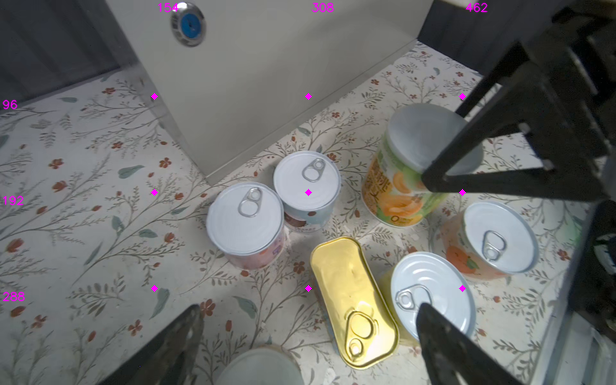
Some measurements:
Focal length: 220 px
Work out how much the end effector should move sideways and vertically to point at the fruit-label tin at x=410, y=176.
0.081 metres to the right, 0.023 metres up
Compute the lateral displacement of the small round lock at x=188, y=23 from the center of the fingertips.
0.090 metres to the left
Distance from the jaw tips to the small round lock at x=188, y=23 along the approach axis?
~0.143 metres
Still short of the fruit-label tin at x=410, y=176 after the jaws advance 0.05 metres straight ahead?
Yes
